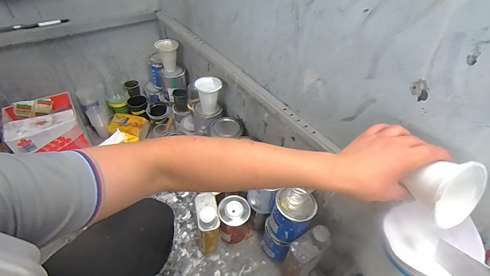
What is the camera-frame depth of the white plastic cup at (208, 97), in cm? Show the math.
Opposite edges: (208, 76), (208, 114)
Actual size across the line of sight ≈ 12.9 cm
Apparent size = 114 - 76 = 38 px
Focal length ≈ 260 px
Distance from the camera = focal length · actual size / apparent size = 260 · 12.9 / 38 = 88.3 cm
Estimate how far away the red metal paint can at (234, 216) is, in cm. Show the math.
Opposite edges: (234, 195), (234, 243)
Actual size across the line of sight ≈ 15.8 cm
Apparent size = 243 - 195 = 48 px
Distance from the camera = focal length · actual size / apparent size = 260 · 15.8 / 48 = 85.6 cm
